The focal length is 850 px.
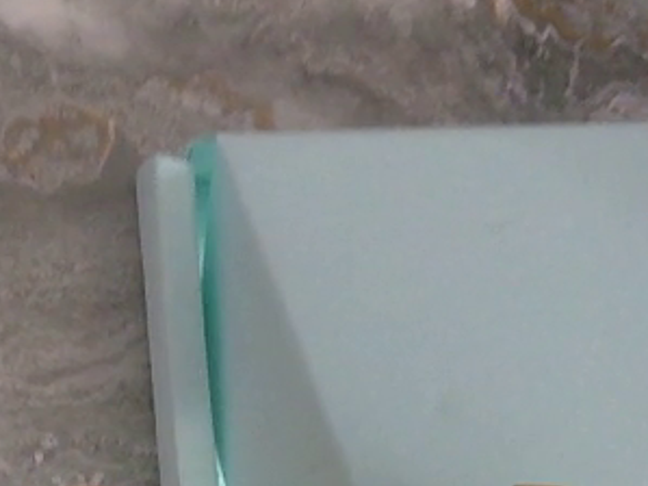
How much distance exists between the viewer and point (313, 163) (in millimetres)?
144

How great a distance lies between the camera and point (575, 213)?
6.03 inches

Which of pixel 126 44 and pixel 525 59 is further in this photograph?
pixel 525 59

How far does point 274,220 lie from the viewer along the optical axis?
0.13 m

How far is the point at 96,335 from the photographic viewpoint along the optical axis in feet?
0.57

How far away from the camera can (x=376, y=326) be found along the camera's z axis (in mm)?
124

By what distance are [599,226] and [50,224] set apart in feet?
0.34

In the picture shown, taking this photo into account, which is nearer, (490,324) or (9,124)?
(490,324)

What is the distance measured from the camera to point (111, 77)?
175 millimetres

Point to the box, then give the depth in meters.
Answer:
(568, 350), 0.131 meters

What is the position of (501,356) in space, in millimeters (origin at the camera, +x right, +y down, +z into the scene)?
(26, 17, 127)

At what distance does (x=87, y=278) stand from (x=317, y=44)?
0.07 metres

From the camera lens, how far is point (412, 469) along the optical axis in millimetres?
110

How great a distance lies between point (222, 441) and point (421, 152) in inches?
2.43

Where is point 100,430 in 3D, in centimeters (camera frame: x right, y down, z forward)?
(-4.6, 3.8, 17.3)

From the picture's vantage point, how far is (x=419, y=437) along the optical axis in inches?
4.45

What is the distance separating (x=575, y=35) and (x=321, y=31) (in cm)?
7.3

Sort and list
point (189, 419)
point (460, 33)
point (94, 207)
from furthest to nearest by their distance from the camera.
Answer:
point (460, 33) > point (94, 207) > point (189, 419)
